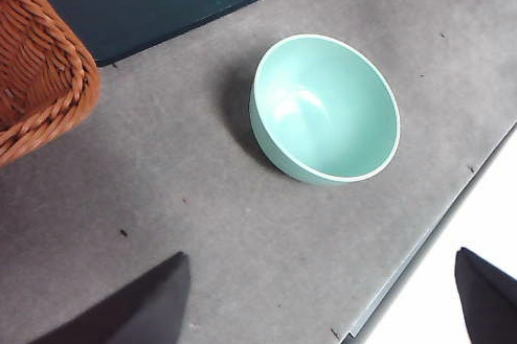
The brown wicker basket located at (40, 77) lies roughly 23.7 cm from the fingertips.
